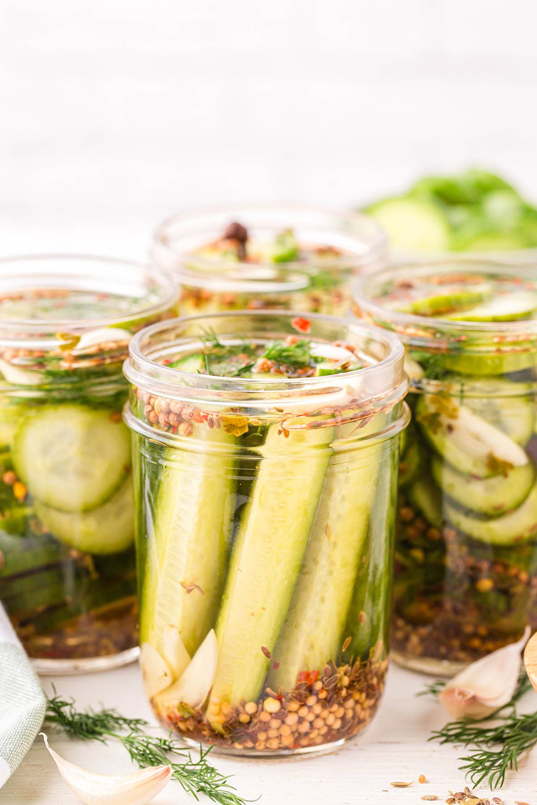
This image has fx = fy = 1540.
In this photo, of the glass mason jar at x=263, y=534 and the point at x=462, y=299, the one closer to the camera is the glass mason jar at x=263, y=534.
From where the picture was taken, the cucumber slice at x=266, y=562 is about 458 millimetres away.
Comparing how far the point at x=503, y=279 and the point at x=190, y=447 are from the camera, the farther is the point at x=503, y=279.
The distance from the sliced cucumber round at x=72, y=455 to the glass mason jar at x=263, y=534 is 90 millimetres.
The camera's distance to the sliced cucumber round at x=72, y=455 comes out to 516 millimetres.
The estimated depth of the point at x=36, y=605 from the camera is 530 millimetres.
